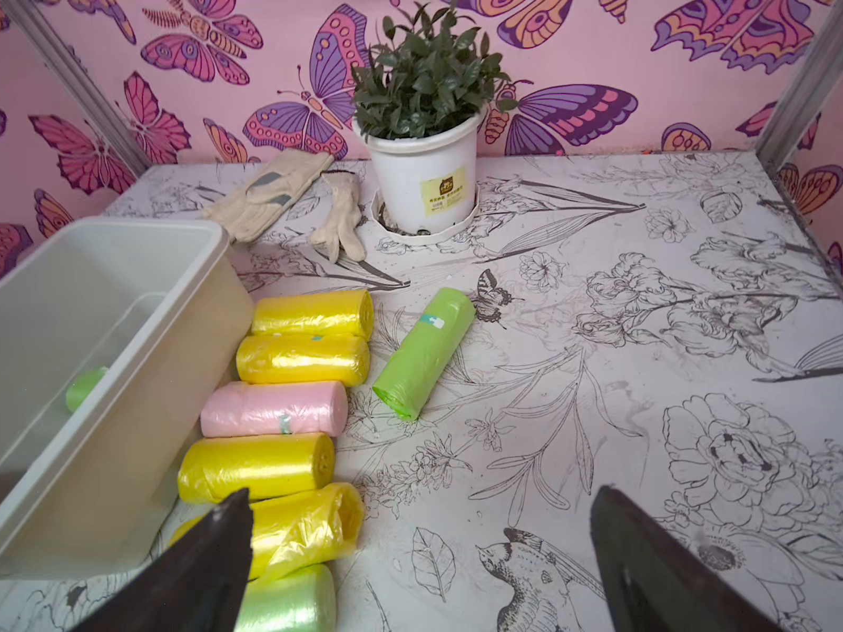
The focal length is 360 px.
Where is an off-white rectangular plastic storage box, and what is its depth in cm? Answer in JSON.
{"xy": [127, 297], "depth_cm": 43.4}
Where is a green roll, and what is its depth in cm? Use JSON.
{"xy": [415, 367], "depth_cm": 34.0}
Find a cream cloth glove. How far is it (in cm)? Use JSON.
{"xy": [246, 211], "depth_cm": 59.6}
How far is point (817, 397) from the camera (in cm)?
31.3
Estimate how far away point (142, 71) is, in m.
0.662
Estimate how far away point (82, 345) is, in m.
0.397
